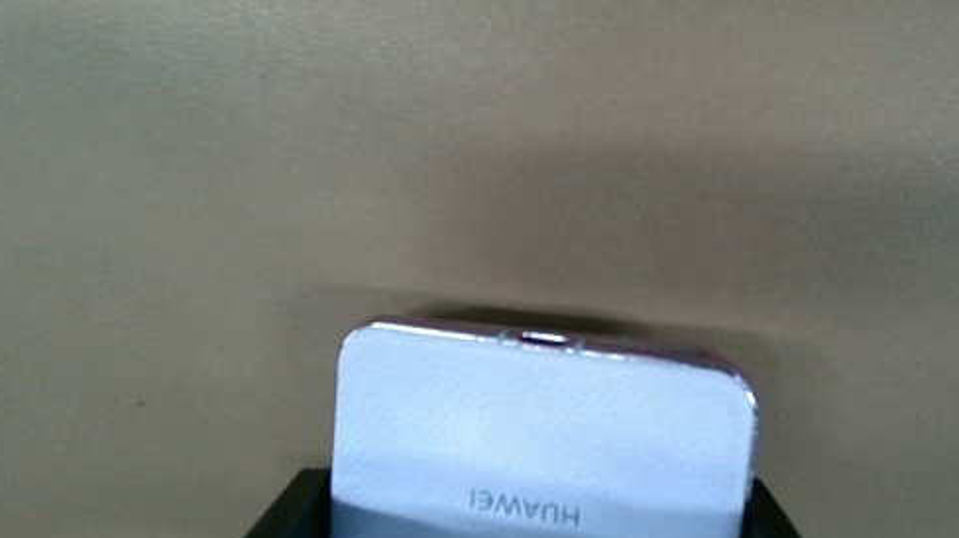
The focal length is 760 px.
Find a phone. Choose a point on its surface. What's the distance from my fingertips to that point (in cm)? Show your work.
Where the fingertips would meet: pixel (540, 499), depth: about 16.4 cm
Phone: pixel (539, 485), depth: about 13.2 cm
Ahead = object depth - fingertip depth = 13.2 - 16.4 = -3.2 cm
Right of the fingertips: about 0.2 cm
Down from the fingertips: about -1.4 cm
Distance = sqrt(ahead^2 + right^2 + down^2) = sqrt((-3.2)^2 + 0.2^2 + (-1.4)^2) = 3.5 cm
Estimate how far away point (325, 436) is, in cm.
16.7
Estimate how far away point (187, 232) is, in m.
0.159
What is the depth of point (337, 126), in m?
0.155
